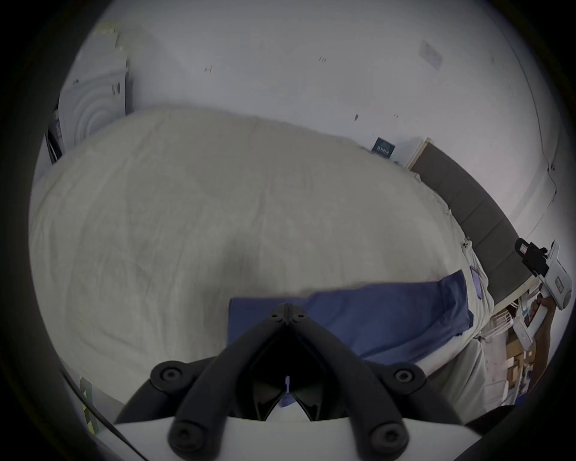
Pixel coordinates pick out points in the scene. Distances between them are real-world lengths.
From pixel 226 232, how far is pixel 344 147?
31.44 inches

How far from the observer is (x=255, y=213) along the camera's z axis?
0.995ft

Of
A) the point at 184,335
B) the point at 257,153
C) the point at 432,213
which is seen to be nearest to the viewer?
the point at 184,335

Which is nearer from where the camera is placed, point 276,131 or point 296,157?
point 296,157

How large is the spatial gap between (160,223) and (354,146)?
40.65 inches

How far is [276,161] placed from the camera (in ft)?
1.472

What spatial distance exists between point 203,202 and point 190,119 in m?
0.576

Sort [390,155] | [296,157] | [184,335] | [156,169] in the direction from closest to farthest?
[184,335]
[156,169]
[296,157]
[390,155]

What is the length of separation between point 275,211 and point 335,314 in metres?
0.207

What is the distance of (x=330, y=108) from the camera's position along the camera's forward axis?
857 millimetres

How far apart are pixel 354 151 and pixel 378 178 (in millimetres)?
261

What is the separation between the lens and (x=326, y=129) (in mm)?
962

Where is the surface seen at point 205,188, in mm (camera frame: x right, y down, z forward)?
(-164, -84, 306)

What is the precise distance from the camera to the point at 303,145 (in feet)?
1.994

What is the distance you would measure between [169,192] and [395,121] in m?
1.344

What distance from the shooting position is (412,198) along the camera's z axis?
2.051ft

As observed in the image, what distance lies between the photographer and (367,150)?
94.3cm

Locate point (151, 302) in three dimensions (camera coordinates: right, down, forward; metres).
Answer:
(-0.171, 0.090, 0.155)

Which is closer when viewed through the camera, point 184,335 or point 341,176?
point 184,335

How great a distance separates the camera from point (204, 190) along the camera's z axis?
30.2cm

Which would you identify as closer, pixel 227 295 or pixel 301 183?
pixel 227 295

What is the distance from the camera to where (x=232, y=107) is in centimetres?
83.0

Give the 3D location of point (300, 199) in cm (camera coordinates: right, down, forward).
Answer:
(2.6, -7.0, 36.7)
